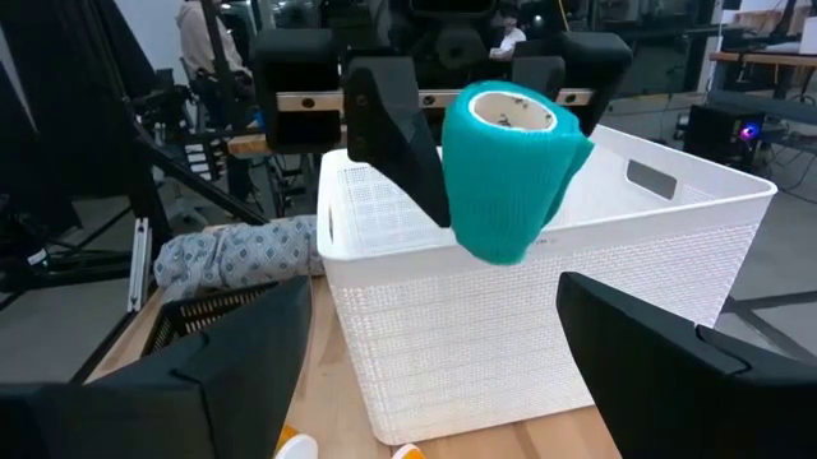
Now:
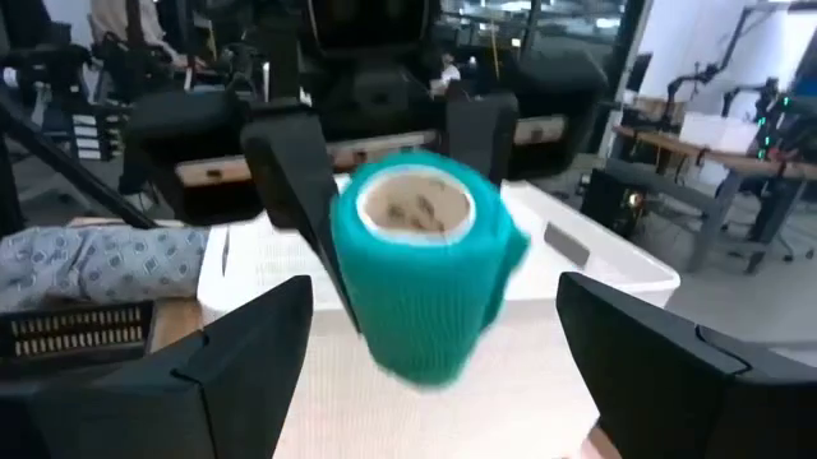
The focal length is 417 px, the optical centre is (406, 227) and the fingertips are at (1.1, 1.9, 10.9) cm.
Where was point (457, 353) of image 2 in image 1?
[533, 221]
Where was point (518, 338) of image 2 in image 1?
[604, 262]
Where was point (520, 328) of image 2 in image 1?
[602, 253]
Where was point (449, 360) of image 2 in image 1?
[526, 226]
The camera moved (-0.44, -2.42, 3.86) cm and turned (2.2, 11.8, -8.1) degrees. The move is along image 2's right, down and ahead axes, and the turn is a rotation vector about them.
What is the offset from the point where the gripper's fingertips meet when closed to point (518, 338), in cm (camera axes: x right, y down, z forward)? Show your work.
Same point in image 1: (604, 262)
Lens distortion: small
Corrected for the turn = (604, 262) rotated by (-2.2, -11.8, 8.1) degrees = (500, 295)
Disparity in y = 295 − 338 = -43 px
Pixels from centre = 295 − 227 = 68 px
Depth = (focal length × move down − pixels from centre × move ahead) ÷ disparity = (417 × (-2.42) − 68 × 3.86) ÷ (-43) = (-1009.14 − 262.48) ÷ (-43) = -1271.62 ÷ (-43) = 29.6 cm
Right of the camera = (x − centre x) × depth ÷ focal length = (518 − 406) × 29.6 ÷ 417 = 8.0 cm
Down from the camera = (y − centre y) × depth ÷ focal length = (338 − 227) × 29.6 ÷ 417 = 7.9 cm
Offset = (right, down, depth) − fingertips = (8.0, 7.9, 29.6) − (1.1, 1.9, 10.9) = (6.9, 6.0, 18.7) cm
Between the fingers? no
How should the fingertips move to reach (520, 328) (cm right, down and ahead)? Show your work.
Same point in image 1: (602, 253)
Lens distortion: small
Corrected for the turn = (602, 253) rotated by (-2.2, -11.8, 8.1) degrees = (500, 287)
Disparity in y = 287 − 328 = -41 px
Pixels from centre = 287 − 227 = 60 px
Depth = (focal length × move down − pixels from centre × move ahead) ÷ disparity = (417 × (-2.42) − 60 × 3.86) ÷ (-41) = (-1009.14 − 231.6) ÷ (-41) = -1240.74 ÷ (-41) = 30.3 cm
Right of the camera = (x − centre x) × depth ÷ focal length = (520 − 406) × 30.3 ÷ 417 = 8.3 cm
Down from the camera = (y − centre y) × depth ÷ focal length = (328 − 227) × 30.3 ÷ 417 = 7.3 cm
Offset = (right, down, depth) − fingertips = (8.3, 7.3, 30.3) − (1.1, 1.9, 10.9) = (7.2, 5.4, 19.4) cm
Between the fingers? no
